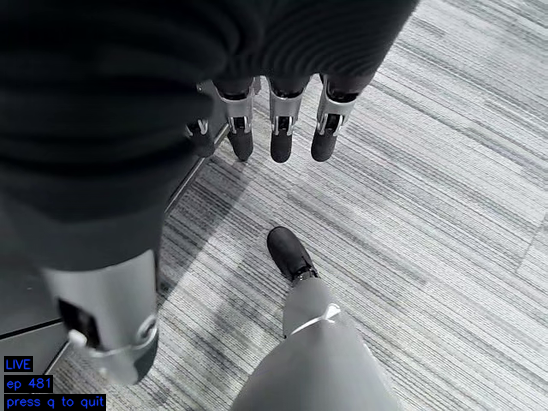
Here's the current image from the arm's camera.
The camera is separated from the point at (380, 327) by 550 mm.
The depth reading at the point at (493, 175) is 588 mm.
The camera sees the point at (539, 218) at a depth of 566 mm.
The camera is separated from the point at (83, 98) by 51 mm.
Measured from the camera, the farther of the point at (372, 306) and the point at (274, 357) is the point at (372, 306).
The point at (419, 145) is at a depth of 610 mm.
